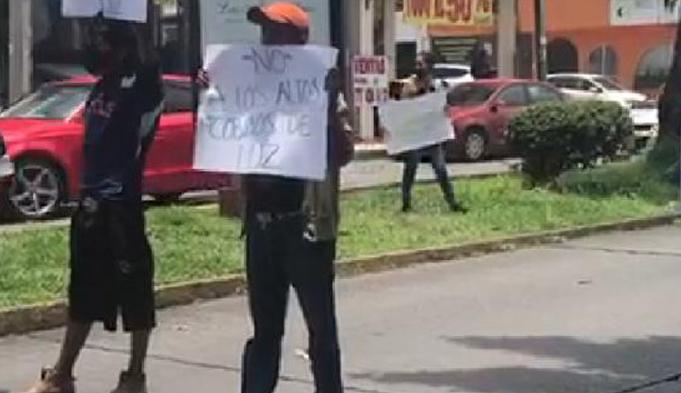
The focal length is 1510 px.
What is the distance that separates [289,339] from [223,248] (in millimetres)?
2886

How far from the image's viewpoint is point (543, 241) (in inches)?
525

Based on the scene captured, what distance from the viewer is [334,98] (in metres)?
6.20

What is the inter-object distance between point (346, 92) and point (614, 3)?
42.4 metres

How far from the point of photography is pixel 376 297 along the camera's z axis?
1045cm

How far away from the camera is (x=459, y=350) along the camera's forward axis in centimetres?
840

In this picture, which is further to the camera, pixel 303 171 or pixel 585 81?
pixel 585 81

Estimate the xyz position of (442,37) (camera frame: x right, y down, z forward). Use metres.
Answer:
(2.78, -4.34, 40.97)

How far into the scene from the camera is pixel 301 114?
20.3 feet

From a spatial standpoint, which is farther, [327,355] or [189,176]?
[189,176]

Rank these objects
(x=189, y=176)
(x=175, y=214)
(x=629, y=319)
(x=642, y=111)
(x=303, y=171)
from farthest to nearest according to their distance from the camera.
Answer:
(x=642, y=111), (x=189, y=176), (x=175, y=214), (x=629, y=319), (x=303, y=171)

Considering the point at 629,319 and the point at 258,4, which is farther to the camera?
the point at 629,319

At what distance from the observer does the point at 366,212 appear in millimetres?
14590

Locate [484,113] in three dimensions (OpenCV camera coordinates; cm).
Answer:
(237, -138, 2478)

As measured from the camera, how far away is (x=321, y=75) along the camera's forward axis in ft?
20.4

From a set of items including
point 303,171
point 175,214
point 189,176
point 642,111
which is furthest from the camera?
point 642,111

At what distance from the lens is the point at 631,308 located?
9.68 m

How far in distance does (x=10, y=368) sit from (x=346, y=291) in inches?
122

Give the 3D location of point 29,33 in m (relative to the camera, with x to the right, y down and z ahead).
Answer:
(-4.37, -2.31, 21.72)

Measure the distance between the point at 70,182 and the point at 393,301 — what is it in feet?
20.3

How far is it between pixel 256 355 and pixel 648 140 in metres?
19.8

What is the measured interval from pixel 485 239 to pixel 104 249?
21.0 ft

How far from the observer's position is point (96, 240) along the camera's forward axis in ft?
22.7
